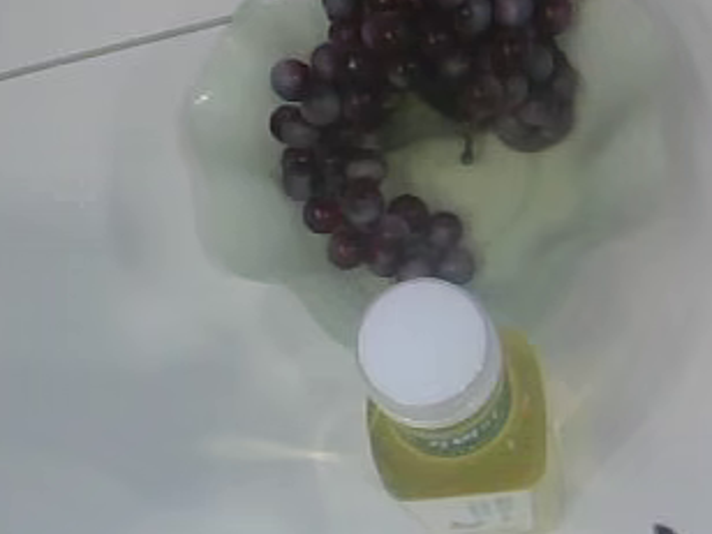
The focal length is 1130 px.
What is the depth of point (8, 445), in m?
0.551
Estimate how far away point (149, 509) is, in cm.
53.1
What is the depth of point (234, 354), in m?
0.549
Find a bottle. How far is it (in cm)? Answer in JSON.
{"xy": [456, 414], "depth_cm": 32.5}
